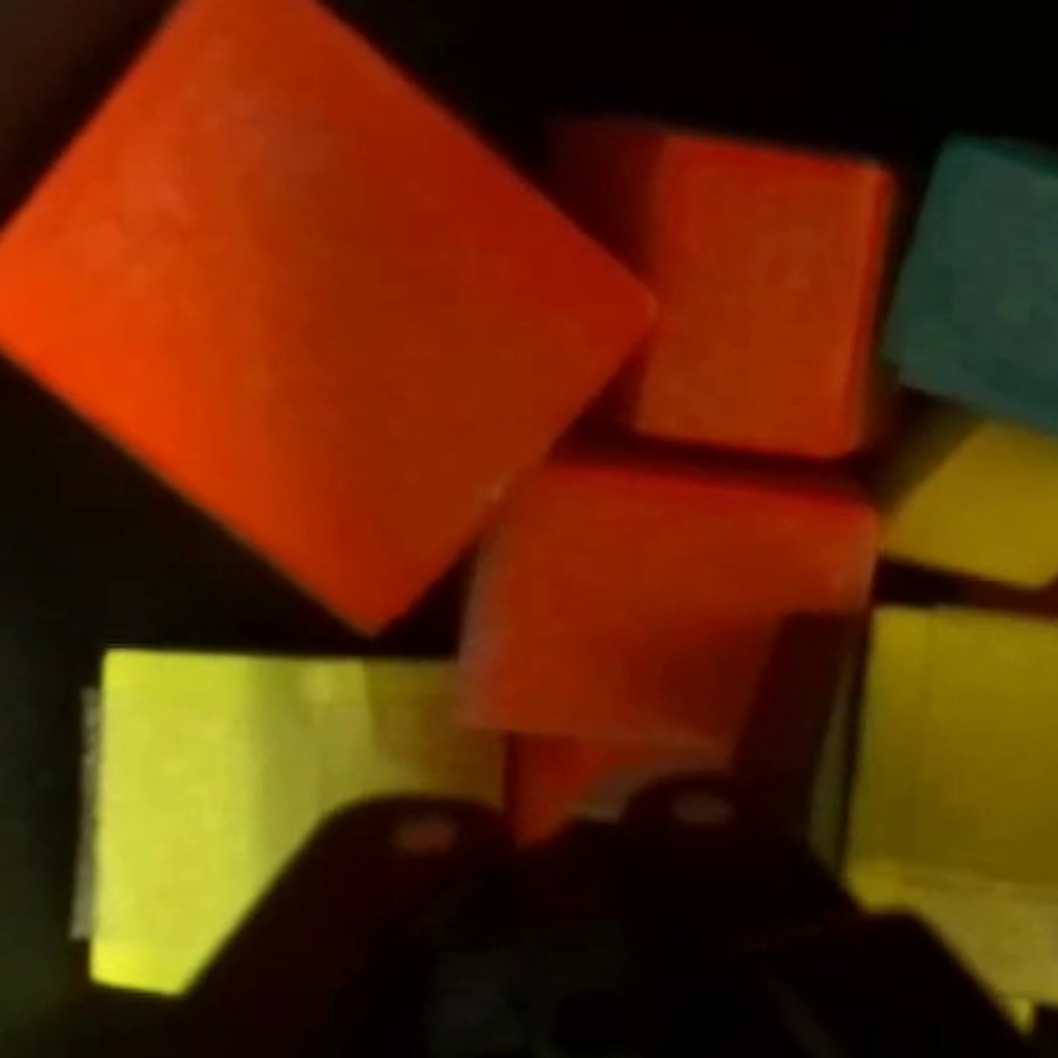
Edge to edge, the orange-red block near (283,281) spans 4.5 cm.
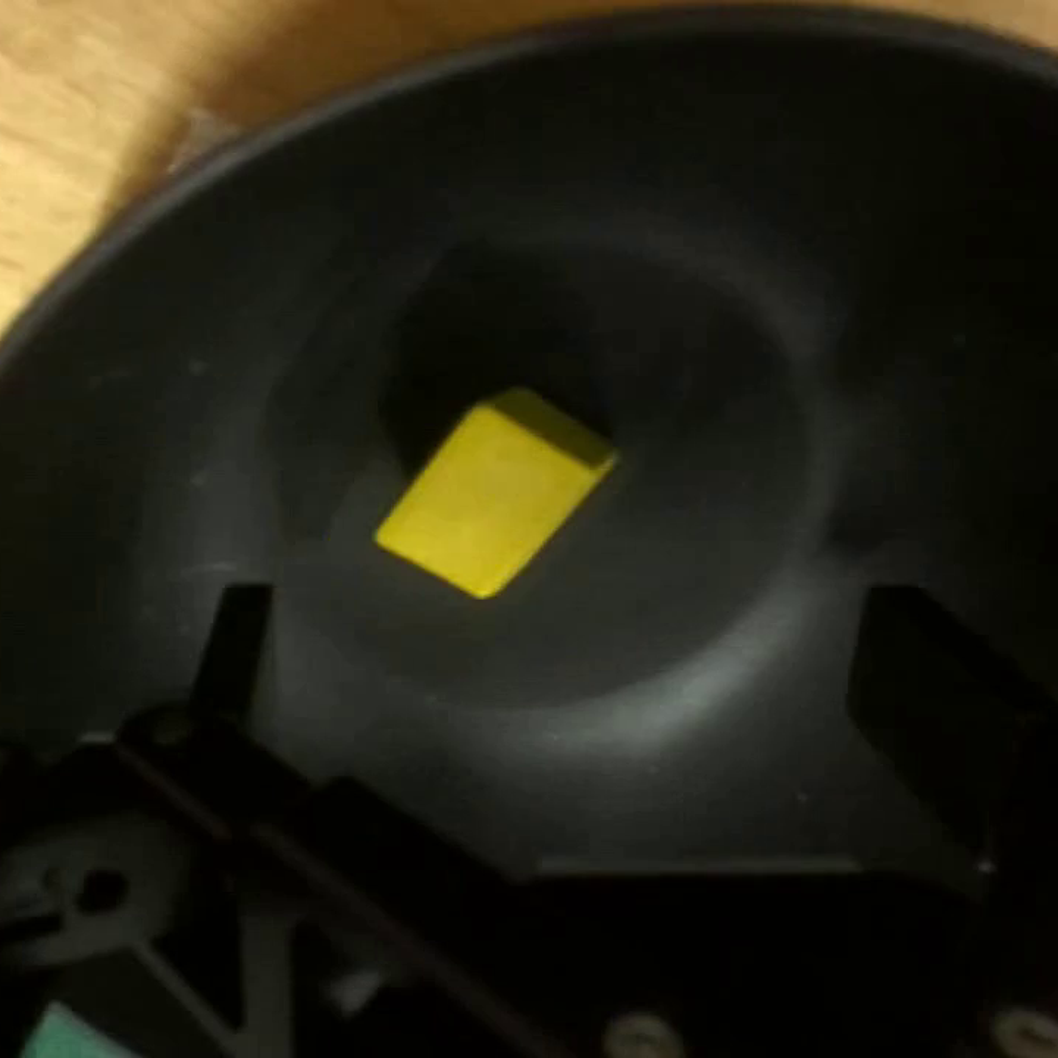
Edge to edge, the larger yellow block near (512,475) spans 2.1 cm.
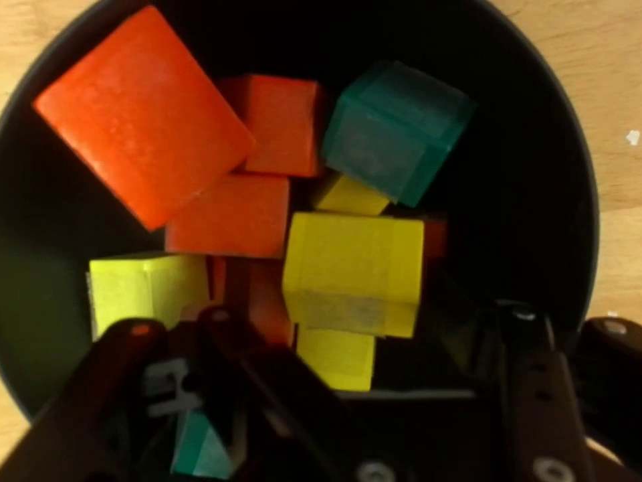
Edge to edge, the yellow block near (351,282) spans 3.9 cm.
